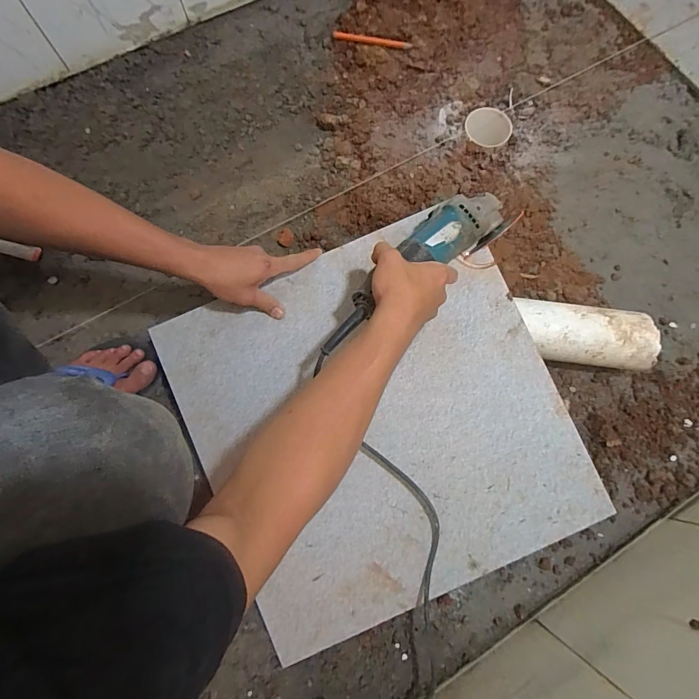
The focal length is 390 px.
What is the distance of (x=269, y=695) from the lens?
0.517m

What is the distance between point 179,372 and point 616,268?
0.748 meters

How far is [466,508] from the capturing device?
0.543 metres

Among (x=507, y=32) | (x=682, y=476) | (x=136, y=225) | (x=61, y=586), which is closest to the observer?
(x=61, y=586)

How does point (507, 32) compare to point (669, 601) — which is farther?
point (507, 32)

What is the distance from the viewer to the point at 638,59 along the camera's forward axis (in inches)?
32.34

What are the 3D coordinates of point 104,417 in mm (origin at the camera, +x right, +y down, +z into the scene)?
(-129, 36, 207)

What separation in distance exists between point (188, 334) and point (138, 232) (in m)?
0.175

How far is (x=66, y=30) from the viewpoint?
712 millimetres

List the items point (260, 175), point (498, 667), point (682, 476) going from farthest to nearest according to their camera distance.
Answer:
point (260, 175)
point (682, 476)
point (498, 667)

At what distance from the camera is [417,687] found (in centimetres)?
52.5

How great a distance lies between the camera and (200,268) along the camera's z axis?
1.549ft

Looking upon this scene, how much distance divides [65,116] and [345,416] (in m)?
0.858

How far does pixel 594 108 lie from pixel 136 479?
1.005 meters

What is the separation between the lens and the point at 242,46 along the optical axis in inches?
32.64

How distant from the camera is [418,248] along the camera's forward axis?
0.483m

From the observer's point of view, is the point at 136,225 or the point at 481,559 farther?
the point at 481,559

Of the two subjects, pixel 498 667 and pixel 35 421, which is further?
pixel 498 667

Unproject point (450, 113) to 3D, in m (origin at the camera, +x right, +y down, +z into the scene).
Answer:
(0.201, -0.468, 0.781)

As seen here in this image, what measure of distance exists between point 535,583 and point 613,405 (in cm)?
30.4

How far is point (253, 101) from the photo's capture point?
79.0cm

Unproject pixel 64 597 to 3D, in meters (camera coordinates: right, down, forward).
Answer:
(-0.124, 0.108, 0.172)

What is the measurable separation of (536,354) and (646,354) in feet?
0.552
